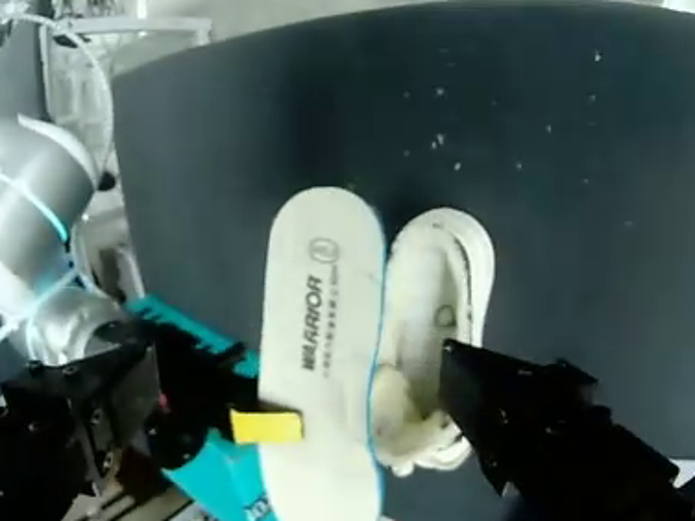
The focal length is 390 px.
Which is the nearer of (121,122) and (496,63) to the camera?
(496,63)

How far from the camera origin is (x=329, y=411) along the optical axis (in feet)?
0.653

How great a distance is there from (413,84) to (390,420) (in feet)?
0.890

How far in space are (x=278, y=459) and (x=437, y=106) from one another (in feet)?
0.889

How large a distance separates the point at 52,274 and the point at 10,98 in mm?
1495

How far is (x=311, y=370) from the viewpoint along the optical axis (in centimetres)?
20.1

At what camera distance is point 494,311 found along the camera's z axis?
316 mm

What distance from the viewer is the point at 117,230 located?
1257 millimetres

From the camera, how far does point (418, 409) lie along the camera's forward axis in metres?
0.349

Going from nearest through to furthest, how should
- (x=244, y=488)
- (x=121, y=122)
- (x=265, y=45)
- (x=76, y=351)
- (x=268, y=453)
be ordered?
(x=268, y=453) → (x=76, y=351) → (x=265, y=45) → (x=244, y=488) → (x=121, y=122)

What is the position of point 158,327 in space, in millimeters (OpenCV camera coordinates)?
(-147, 57, 280)

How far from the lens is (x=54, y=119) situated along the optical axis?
858 mm

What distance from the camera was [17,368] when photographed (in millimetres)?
1226

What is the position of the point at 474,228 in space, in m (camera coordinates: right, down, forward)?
(0.097, -0.023, 0.288)

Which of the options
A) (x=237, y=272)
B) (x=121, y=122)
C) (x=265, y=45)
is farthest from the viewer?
(x=121, y=122)

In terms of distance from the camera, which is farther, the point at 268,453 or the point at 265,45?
the point at 265,45

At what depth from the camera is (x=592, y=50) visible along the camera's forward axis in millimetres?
197

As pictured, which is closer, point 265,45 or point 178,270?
point 265,45

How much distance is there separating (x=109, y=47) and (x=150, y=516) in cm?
292.6

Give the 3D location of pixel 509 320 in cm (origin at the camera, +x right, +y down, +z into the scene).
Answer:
(13.8, 5.3, 31.1)

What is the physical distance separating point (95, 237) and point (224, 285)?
0.987m

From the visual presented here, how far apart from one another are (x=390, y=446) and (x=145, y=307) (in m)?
0.528

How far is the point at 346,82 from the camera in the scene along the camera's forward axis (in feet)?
1.008
